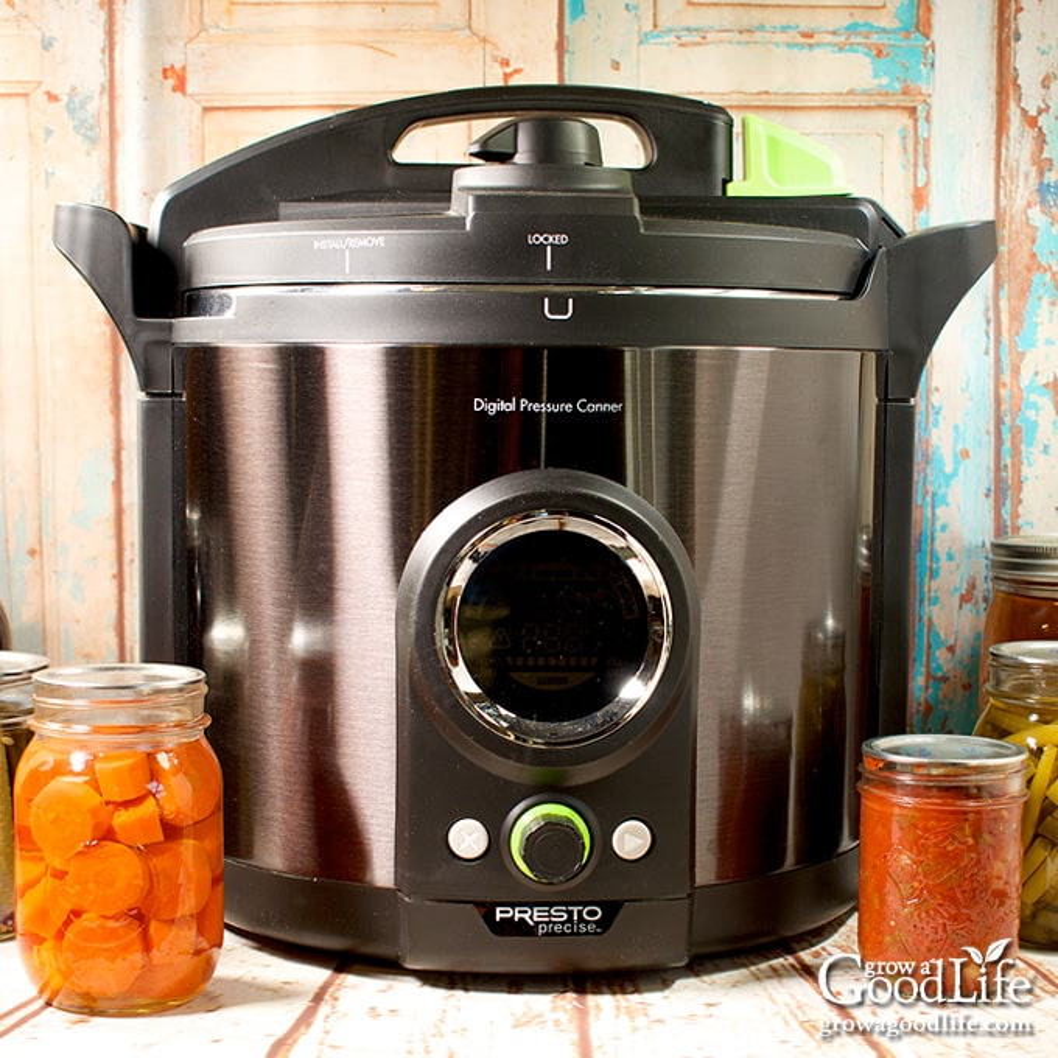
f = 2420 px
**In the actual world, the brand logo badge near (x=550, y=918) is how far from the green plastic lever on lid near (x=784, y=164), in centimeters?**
37.7 cm

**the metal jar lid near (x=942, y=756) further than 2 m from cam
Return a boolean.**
false

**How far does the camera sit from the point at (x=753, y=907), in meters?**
That's 1.040 m.

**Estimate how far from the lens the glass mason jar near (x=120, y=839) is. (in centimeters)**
The glass mason jar near (x=120, y=839) sits about 97.0 cm away.

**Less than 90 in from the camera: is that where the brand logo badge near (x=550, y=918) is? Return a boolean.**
true

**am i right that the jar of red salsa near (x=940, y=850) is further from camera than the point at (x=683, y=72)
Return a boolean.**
false

